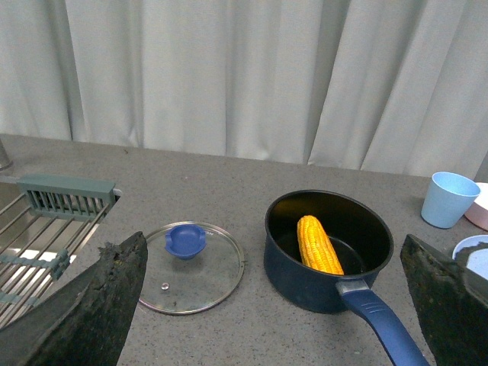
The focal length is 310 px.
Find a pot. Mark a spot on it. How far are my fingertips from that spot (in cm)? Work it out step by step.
Where the fingertips would meet: pixel (274, 243), depth: about 10.2 cm
Pot: pixel (305, 286), depth: about 37.0 cm
Ahead = object depth - fingertip depth = 37.0 - 10.2 = 26.8 cm
Right of the fingertips: about 6.5 cm
Down from the fingertips: about 10.2 cm
Distance = sqrt(ahead^2 + right^2 + down^2) = sqrt(26.8^2 + 6.5^2 + 10.2^2) = 29.4 cm
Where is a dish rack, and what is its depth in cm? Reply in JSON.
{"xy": [46, 229], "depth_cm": 60.4}
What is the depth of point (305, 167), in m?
0.722
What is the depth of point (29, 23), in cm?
61.3
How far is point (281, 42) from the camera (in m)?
0.580
